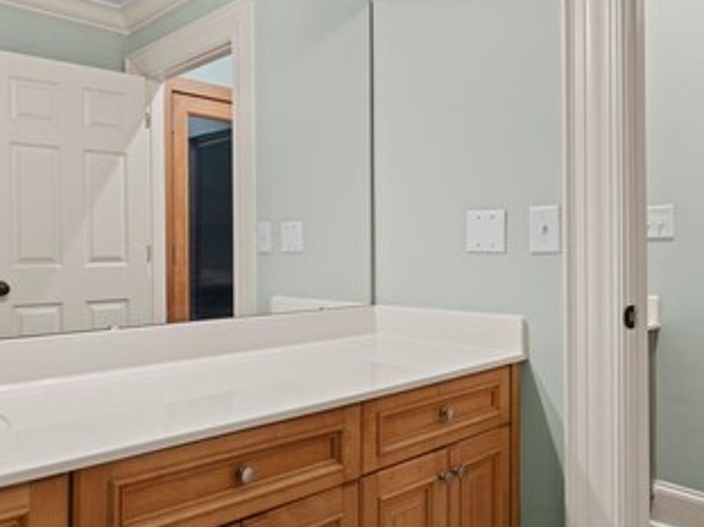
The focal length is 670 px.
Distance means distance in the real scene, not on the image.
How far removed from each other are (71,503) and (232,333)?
38.2 inches

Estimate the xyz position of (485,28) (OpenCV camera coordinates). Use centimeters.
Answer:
(37, -67, 194)

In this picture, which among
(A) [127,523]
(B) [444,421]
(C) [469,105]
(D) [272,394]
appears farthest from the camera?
(C) [469,105]

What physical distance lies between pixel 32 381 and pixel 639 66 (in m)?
1.63

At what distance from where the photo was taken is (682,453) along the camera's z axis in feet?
8.73

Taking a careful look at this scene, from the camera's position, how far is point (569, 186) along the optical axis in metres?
1.77

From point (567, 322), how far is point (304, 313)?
75 centimetres

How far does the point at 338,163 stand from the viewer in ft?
7.12

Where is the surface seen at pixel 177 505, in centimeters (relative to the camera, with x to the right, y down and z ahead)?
(-29, 40, 107)

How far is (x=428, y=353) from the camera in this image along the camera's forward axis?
188cm

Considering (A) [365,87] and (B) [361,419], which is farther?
(A) [365,87]

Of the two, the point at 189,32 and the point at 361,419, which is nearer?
the point at 361,419

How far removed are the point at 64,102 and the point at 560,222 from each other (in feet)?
4.23

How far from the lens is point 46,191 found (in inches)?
59.7

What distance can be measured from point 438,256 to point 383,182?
1.08 feet

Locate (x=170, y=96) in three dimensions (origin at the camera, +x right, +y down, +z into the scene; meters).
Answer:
(-0.50, -0.46, 1.79)

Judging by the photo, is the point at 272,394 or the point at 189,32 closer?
the point at 272,394

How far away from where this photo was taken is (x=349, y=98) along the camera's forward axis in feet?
7.19

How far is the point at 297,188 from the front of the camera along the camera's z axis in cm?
208

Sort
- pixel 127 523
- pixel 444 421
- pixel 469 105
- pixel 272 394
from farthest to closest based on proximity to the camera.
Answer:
pixel 469 105 → pixel 444 421 → pixel 272 394 → pixel 127 523

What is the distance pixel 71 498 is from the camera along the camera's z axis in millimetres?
927

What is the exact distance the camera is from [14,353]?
141 cm

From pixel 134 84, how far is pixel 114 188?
0.92 ft
